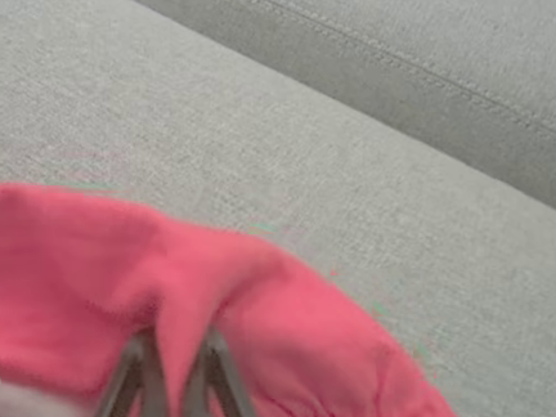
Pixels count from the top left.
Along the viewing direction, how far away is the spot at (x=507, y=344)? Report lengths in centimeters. 22.0 cm
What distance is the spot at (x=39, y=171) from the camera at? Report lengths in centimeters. 21.5 cm
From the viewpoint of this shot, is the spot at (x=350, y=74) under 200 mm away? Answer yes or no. No
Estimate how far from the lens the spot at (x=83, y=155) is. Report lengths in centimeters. 22.9 cm
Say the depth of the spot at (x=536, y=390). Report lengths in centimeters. 20.7 cm
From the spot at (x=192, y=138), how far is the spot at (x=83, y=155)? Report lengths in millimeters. 48 mm
